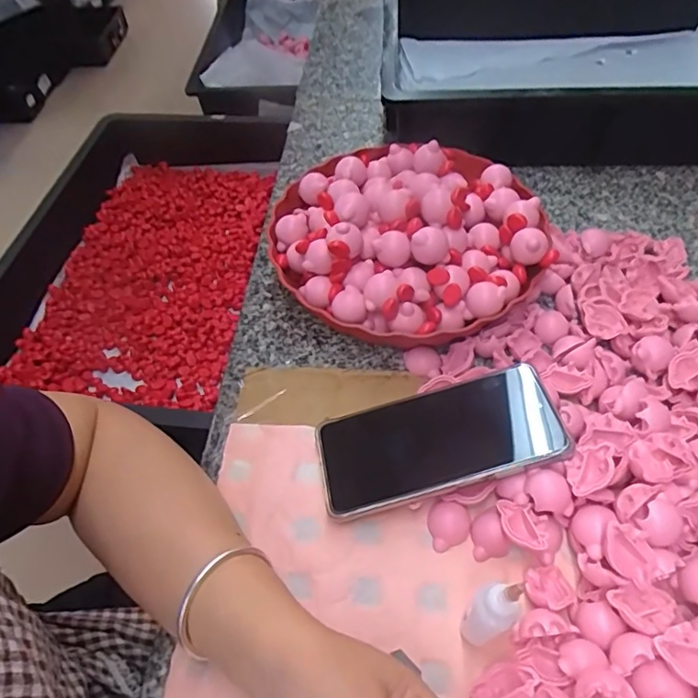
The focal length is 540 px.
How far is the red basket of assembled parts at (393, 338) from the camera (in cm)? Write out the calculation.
Edges: (266, 240), (551, 240)
True size across the line of sight ≈ 25.0 cm
Size in pixels = 551 - 266 = 285 px
Distance from the camera = focal length × true size / size in pixels = 540 × 25.0 / 285 = 47.4 cm
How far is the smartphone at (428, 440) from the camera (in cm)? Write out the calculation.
Edges: (323, 476), (554, 407)
True size across the line of sight ≈ 16.8 cm
Size in pixels = √((554 - 323)² + (476 - 407)²) = 241 px
Distance from the camera = focal length × true size / size in pixels = 540 × 16.8 / 241 = 37.6 cm
